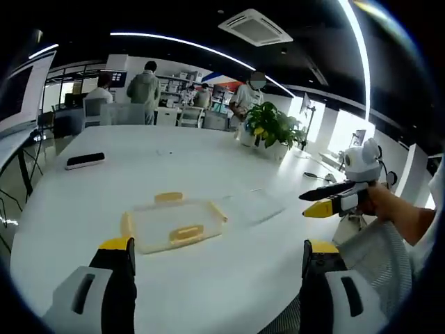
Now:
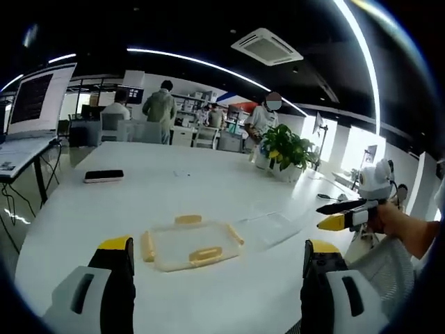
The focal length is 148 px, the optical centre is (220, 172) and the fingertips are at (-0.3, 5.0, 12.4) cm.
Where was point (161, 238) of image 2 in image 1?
[140, 218]
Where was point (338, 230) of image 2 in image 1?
[326, 217]
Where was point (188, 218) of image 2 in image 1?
[168, 195]
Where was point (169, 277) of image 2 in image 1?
[150, 259]
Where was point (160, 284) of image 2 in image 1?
[141, 268]
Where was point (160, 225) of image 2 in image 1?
[140, 204]
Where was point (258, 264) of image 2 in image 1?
[242, 242]
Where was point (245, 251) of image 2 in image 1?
[228, 229]
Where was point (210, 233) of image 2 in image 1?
[191, 210]
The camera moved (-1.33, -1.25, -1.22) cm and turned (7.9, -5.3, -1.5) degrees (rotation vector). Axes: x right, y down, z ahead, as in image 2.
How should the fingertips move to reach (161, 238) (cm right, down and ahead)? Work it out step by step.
Same point in image 1: (140, 218)
Lens distortion: too large to triangulate
Depth by eye: about 25.2 cm
Right of the camera: about -11.4 cm
Down from the camera: about 13.1 cm
From the fingertips = (right, down, depth) - fingertips = (-11.4, 13.1, 25.2) - (-0.3, 5.0, 12.4) = (-11.1, 8.1, 12.8) cm
Would closing now pinch that exact spot? no
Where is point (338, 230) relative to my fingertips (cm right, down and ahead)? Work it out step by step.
Same point in image 1: (326, 217)
Lens distortion: too large to triangulate
Depth by eye: about 17.4 cm
Right of the camera: about 20.0 cm
Down from the camera: about 9.9 cm
From the fingertips = (right, down, depth) - fingertips = (20.0, 9.9, 17.4) - (-0.3, 5.0, 12.4) = (20.3, 4.9, 5.0) cm
Would closing now pinch that exact spot? no
